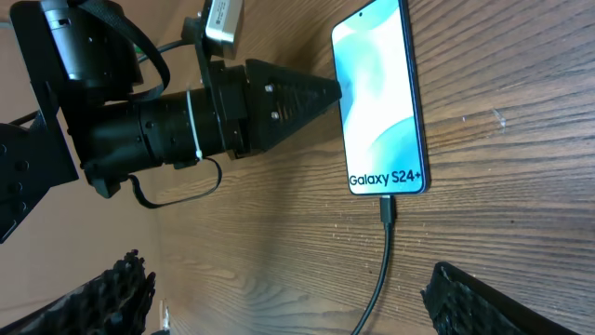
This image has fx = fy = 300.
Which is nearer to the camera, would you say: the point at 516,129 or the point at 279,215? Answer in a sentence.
Looking at the point at 516,129 and the point at 279,215, the camera sits closer to the point at 516,129.
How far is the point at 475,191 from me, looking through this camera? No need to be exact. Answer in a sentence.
The image puts the point at 475,191 at a depth of 0.20 metres.
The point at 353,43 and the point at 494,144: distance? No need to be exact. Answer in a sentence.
The estimated distance from the point at 494,144 to the point at 353,43 is 0.14 metres.
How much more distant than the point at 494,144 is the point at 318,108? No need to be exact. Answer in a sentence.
The depth of the point at 318,108 exceeds that of the point at 494,144 by 0.05 metres.
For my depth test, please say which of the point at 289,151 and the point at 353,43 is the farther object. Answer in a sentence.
Of the point at 289,151 and the point at 353,43, the more remote from the camera is the point at 289,151.
